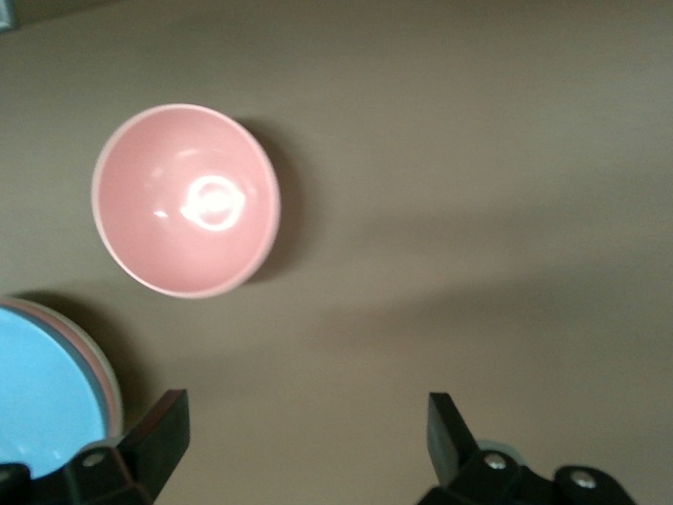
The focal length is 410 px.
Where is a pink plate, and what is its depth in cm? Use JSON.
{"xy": [185, 199], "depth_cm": 33.1}
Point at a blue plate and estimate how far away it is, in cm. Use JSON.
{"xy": [53, 400], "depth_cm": 35.3}
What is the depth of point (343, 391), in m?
0.350
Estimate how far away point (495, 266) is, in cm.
32.6
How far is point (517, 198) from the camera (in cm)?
31.8
